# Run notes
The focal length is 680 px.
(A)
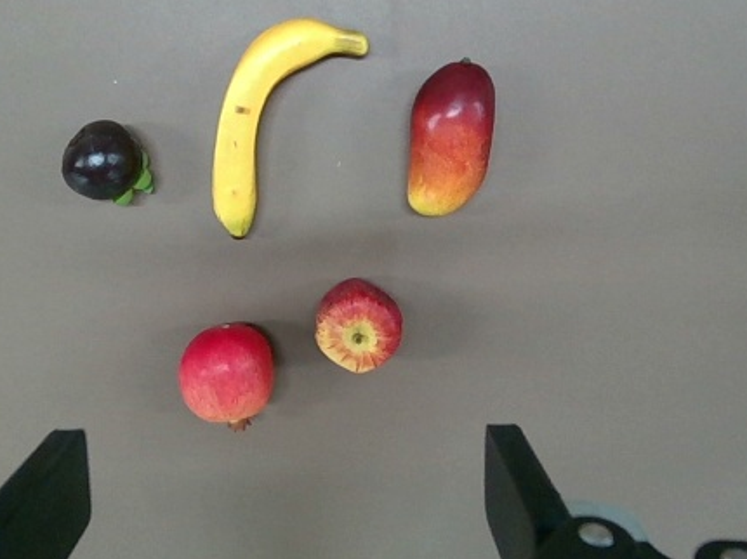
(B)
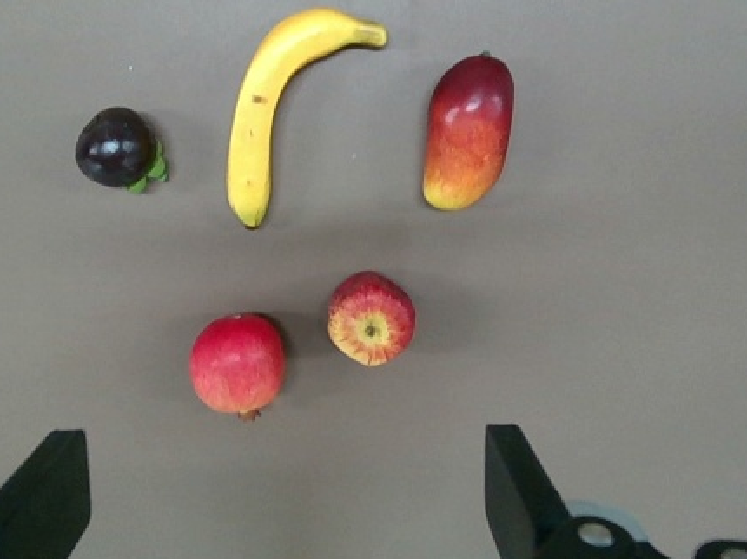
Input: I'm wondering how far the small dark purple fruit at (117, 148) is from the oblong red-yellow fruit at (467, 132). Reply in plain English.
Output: Close to 0.261 m.
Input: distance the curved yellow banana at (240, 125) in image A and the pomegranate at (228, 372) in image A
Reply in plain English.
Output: About 0.192 m apart.
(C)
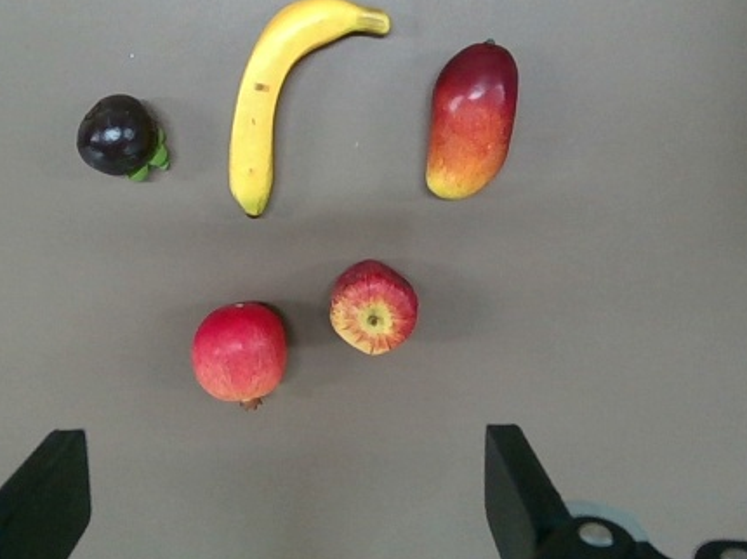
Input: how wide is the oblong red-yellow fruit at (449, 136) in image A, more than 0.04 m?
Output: yep
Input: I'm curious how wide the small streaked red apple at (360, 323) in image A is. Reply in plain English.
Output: 0.070 m or so.
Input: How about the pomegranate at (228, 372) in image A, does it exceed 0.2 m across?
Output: nope
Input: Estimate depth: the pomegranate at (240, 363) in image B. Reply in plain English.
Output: The depth is 0.521 m.
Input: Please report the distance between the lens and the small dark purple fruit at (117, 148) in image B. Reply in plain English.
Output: About 0.505 m.
